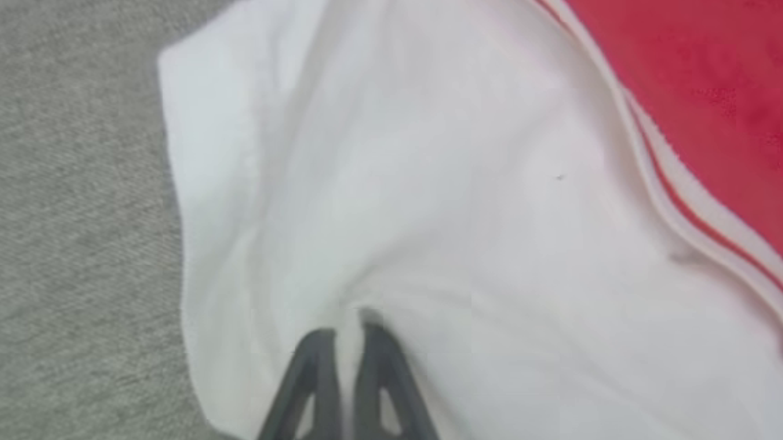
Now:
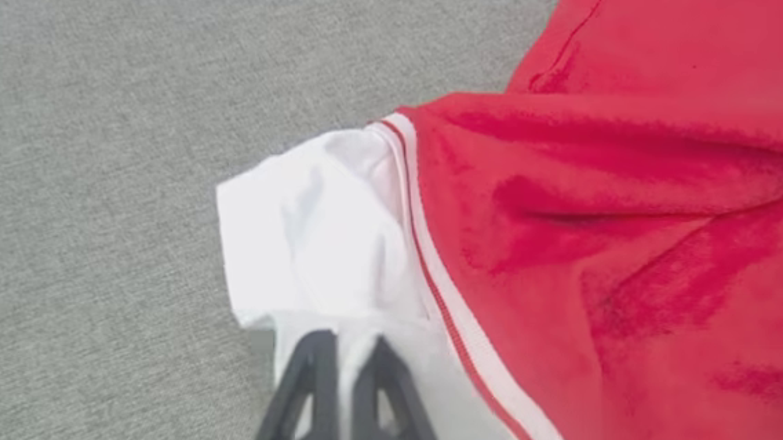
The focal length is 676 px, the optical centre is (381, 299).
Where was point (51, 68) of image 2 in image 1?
out of view
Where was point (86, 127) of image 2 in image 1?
out of view
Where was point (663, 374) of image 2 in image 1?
out of view
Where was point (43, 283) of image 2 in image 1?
[90, 0]
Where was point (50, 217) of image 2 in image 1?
out of view
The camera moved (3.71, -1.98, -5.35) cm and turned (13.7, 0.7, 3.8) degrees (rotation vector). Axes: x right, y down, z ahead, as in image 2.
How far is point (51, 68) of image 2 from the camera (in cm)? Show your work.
In image 1: out of view, so can't triangulate
Depth ≈ 26.5 cm
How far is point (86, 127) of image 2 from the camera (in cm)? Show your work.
In image 1: out of view, so can't triangulate
Depth ≈ 24.6 cm
